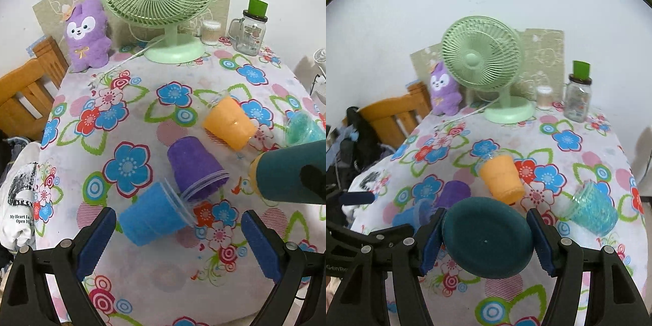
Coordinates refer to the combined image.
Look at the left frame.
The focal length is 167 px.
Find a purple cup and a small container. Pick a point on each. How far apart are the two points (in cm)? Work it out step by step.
Purple cup: pixel (194, 167), depth ≈ 19.4 cm
Small container: pixel (211, 32), depth ≈ 37.6 cm
Difference in the image plane ≈ 40.2 cm
Depth difference = 37.6 - 19.4 = 18.2 cm
Straight-line distance = √(difference in the image plane² + depth difference²) = √(40.2² + 18.2²) = 44.1 cm
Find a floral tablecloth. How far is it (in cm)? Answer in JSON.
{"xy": [132, 104], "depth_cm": 31.8}
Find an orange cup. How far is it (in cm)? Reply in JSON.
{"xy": [230, 125], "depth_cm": 23.0}
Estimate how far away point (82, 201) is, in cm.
24.3
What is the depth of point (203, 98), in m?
0.319
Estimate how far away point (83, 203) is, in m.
0.241
